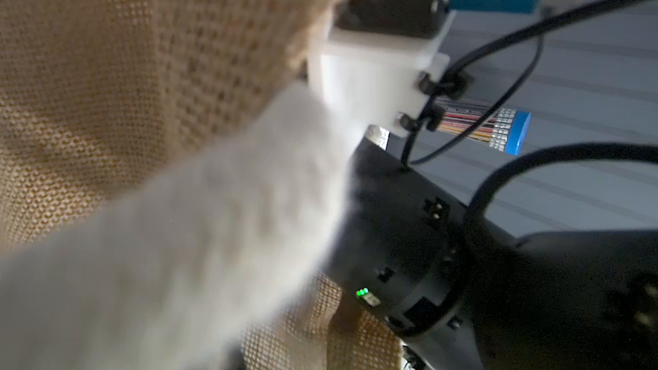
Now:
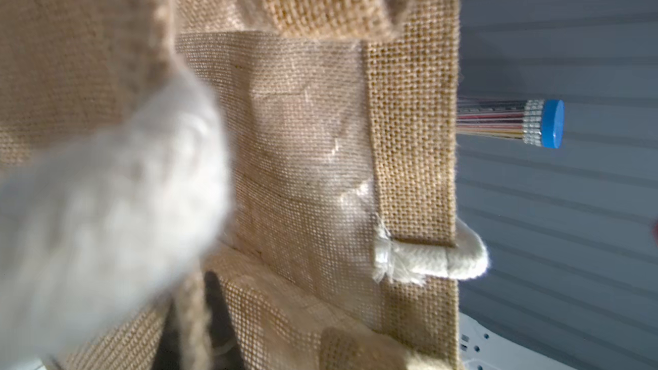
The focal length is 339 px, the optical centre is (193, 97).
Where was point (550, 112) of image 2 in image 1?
[520, 122]
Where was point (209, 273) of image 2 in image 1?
moved
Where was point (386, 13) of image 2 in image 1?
moved
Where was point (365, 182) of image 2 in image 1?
hidden
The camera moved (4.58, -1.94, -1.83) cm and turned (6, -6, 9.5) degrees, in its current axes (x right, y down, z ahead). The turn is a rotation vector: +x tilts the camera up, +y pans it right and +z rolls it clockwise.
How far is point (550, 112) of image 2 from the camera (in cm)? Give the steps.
Match in image 1: (520, 122)
Lens distortion: small
Corrected for the turn = (520, 122) rotated by (-6, 6, -9.5) degrees = (601, 98)
Parallax in x = 601 − 550 = 51 px
Pixels from centre = 601 − 193 = 408 px
Depth = (focal length × move right − pixels from centre × move ahead) / parallax = (339 × 4.58 − 408 × (-1.83)) / 51 = (1552.62 − (-746.64)) / 51 = 2299.26 / 51 = 45.1 cm
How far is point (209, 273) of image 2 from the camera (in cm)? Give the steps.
Match in image 1: it moved, so can't triangulate
Depth ≈ 9.2 cm
